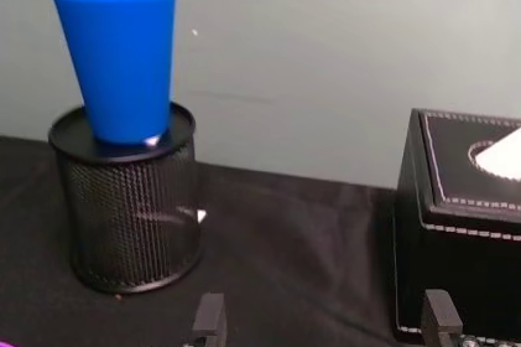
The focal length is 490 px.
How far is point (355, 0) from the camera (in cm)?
61.0
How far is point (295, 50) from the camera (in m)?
0.655
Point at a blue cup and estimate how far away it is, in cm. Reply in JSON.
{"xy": [118, 22], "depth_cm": 23.6}
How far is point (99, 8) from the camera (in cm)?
23.0
